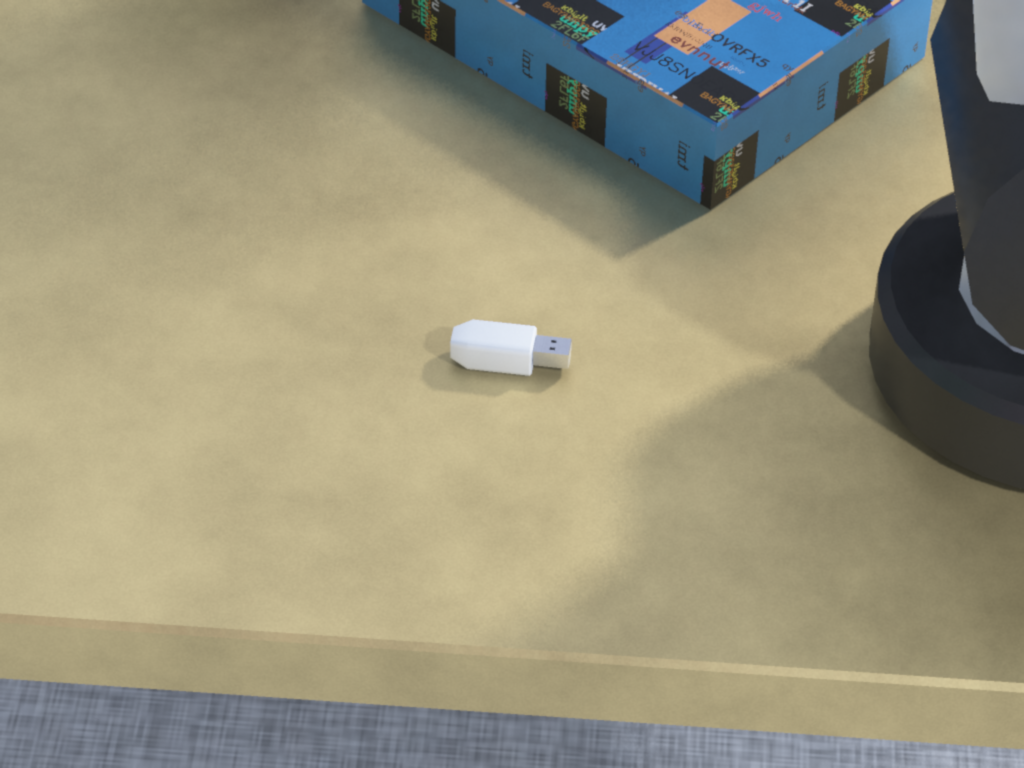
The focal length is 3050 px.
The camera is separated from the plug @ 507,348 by 99.7 cm.
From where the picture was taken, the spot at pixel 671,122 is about 105.7 cm away.
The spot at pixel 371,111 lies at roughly 110.4 cm from the camera.
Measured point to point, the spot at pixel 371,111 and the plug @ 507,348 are 14.7 cm apart.
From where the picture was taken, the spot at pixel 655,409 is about 99.5 cm away.
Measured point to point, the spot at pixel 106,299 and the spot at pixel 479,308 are 12.6 cm apart.
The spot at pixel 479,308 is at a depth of 102.9 cm.
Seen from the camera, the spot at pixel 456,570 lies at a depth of 94.1 cm.
